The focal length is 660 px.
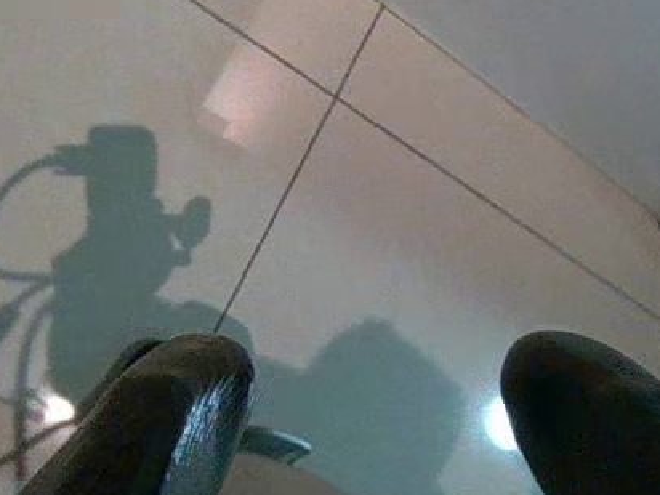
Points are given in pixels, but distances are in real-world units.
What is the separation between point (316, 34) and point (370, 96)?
79 millimetres

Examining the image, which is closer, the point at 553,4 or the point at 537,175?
the point at 553,4

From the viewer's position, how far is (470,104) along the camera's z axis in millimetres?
689

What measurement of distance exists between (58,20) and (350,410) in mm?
445

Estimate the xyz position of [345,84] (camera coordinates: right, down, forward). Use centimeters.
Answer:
(1.5, -15.9, 65.0)

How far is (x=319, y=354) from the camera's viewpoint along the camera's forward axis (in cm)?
63.7

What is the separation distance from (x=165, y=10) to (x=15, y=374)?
348mm

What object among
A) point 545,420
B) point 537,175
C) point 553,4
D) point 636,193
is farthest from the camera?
point 636,193

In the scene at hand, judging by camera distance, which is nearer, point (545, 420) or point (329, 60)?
point (545, 420)

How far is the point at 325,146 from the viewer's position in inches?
25.41

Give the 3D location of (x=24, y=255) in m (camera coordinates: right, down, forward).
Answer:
(-0.261, 0.007, 0.557)

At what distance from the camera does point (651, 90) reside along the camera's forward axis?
646 millimetres

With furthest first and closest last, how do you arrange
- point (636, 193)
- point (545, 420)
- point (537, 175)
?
1. point (636, 193)
2. point (537, 175)
3. point (545, 420)

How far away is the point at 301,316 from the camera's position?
63.4 cm

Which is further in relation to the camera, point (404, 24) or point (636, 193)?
point (636, 193)

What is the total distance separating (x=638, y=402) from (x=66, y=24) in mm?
601

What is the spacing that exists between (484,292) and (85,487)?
0.661 metres

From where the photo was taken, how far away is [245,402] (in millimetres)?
101

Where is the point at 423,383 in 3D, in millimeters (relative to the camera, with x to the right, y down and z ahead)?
(98, 142, 669)

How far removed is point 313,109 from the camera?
0.639m

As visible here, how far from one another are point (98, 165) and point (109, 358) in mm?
172

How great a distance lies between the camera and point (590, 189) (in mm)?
734

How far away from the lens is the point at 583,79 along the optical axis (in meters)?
0.684
